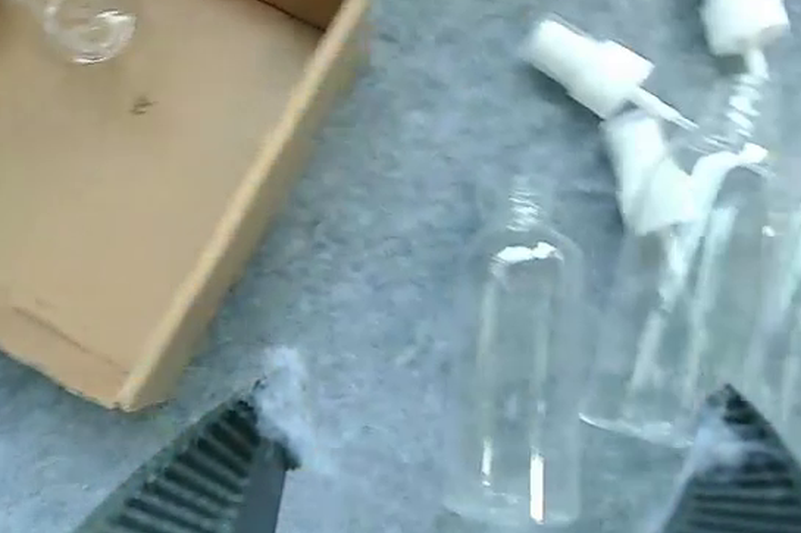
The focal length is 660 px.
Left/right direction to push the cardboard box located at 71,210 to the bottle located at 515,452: right.
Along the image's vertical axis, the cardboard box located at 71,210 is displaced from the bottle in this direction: up.
